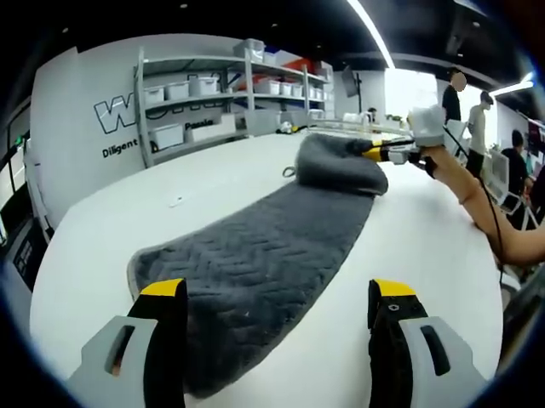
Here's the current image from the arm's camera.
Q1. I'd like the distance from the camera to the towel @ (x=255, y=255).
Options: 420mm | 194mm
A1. 194mm

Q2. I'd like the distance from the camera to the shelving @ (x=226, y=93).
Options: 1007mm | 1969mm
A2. 1969mm

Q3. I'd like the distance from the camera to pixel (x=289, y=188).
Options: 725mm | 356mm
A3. 356mm

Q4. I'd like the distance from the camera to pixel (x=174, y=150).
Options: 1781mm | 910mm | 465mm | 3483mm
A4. 1781mm

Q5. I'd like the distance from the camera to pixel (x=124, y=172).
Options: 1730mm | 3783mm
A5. 1730mm

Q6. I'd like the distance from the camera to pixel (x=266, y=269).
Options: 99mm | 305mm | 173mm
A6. 173mm

